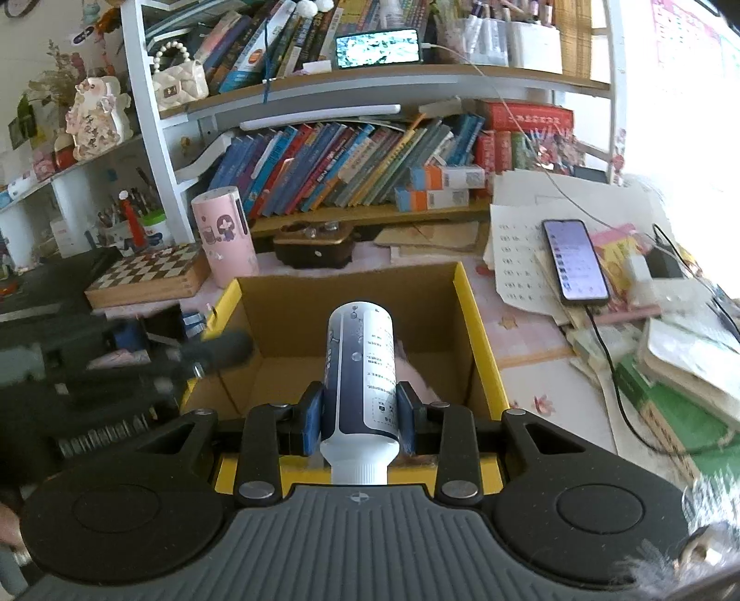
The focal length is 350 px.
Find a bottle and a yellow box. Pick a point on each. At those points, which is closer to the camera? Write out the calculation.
Bottle: at (360, 416), depth ≈ 11.2 cm
Yellow box: at (430, 303), depth ≈ 35.5 cm
Depths: 11.2 < 35.5
Closer: bottle
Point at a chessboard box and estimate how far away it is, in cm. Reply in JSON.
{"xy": [186, 285], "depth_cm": 56.0}
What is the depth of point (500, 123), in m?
0.613
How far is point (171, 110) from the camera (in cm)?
52.4
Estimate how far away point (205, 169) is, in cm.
62.6
